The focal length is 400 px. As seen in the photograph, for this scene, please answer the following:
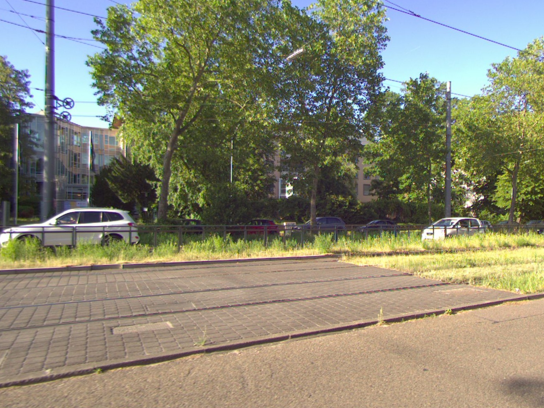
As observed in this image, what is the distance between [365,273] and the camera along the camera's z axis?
29.6 feet

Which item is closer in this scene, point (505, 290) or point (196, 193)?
point (505, 290)

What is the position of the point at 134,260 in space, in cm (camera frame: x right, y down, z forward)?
(-344, 138, 1065)

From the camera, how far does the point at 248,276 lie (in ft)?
27.5

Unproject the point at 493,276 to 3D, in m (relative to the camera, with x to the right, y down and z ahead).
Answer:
(4.43, 1.41, 7.64)

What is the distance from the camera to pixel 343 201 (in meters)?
44.3

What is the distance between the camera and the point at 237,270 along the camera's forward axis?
9.48m

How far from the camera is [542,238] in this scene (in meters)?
17.9

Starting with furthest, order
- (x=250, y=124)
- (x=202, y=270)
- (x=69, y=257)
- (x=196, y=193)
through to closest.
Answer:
1. (x=196, y=193)
2. (x=250, y=124)
3. (x=69, y=257)
4. (x=202, y=270)

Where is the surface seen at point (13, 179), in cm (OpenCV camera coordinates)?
(-2418, -216, 4103)

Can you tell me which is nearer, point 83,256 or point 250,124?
point 83,256

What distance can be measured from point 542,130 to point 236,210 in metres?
29.3

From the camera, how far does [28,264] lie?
9.81 meters

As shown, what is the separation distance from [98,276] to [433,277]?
6939 millimetres

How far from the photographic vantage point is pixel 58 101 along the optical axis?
70.6ft

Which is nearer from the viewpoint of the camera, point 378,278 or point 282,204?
point 378,278

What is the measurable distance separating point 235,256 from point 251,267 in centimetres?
199

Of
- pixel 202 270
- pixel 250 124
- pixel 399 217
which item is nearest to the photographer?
pixel 202 270

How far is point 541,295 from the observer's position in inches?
261

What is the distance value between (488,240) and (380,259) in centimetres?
860

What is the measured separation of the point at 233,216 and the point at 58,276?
13.1 metres

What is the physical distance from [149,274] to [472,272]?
23.2 ft

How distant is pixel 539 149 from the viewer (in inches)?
1301
